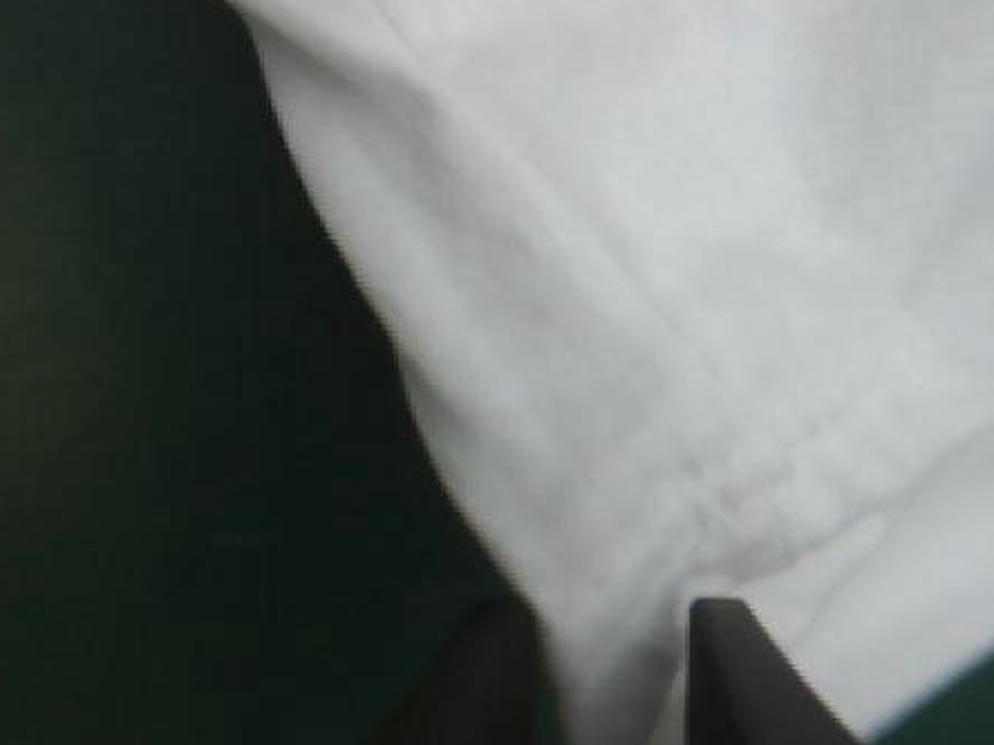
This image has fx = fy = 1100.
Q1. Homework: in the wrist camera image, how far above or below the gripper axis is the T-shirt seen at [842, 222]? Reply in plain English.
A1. In the gripper frame, the vertical correction needed to align with the T-shirt seen at [842, 222] is 35 millimetres up.

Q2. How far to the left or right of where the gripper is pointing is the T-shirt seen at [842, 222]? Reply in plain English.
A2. The arm's lateral step to align the jaws with the T-shirt seen at [842, 222] is 35 millimetres to the right.

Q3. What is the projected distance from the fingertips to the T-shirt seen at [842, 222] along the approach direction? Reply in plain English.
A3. Ignoring sideways offset, the T-shirt seen at [842, 222] is ahead of the fingertips along the gripper's pointing direction by 68 millimetres.

